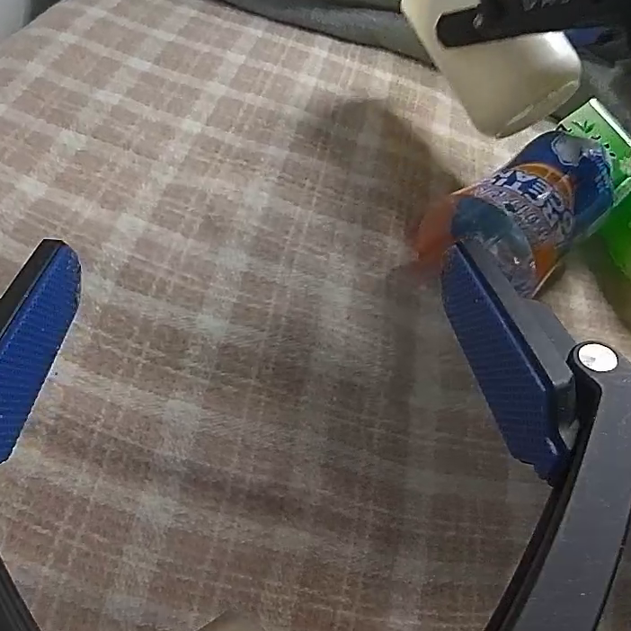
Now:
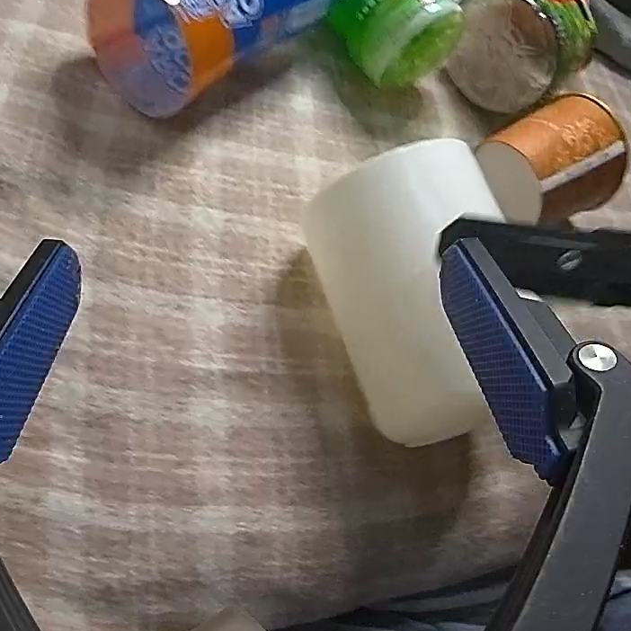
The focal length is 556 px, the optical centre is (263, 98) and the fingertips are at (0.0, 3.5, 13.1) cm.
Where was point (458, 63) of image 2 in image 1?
out of view
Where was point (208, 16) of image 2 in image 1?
[545, 238]
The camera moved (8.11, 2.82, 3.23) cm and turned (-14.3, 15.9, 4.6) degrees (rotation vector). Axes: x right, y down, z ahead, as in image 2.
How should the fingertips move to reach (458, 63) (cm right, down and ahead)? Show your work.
Match in image 1: out of view, so can't triangulate
Estimated depth ≈ 33.4 cm
Right of the camera ≈ 12.3 cm
Down from the camera ≈ -2.2 cm
Offset = (right, down, depth) - fingertips = (12.3, -2.2, 33.4) - (0.0, 3.5, 13.1) = (12.3, -5.7, 20.3) cm
Between the fingers? no
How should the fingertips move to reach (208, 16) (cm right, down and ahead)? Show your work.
Match in image 1: (545, 238)
Lens distortion: too large to triangulate
Estimated depth ≈ 21.1 cm
Right of the camera = (x - centre x) · depth / focal length = (208 - 263) · 21.1 / 556 = -2.1 cm
Down from the camera = (y - centre y) · depth / focal length = (16 - 98) · 21.1 / 556 = -3.1 cm
Offset = (right, down, depth) - fingertips = (-2.1, -3.1, 21.1) - (0.0, 3.5, 13.1) = (-2.1, -6.6, 8.0) cm
Between the fingers? no
